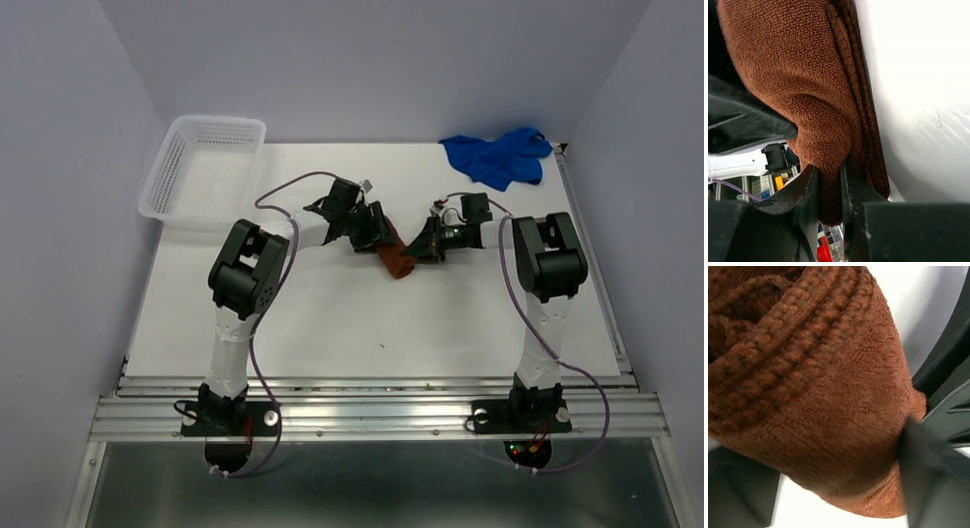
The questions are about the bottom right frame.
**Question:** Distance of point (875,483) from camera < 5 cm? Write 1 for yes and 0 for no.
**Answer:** 0

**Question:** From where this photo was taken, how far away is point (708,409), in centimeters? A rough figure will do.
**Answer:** 8 cm.

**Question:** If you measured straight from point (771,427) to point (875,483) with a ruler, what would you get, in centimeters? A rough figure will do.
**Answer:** 5 cm.

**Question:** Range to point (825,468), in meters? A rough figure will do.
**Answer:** 0.10 m.

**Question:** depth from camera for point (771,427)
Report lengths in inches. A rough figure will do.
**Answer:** 3 in.

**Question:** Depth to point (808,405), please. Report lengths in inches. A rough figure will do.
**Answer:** 3 in.

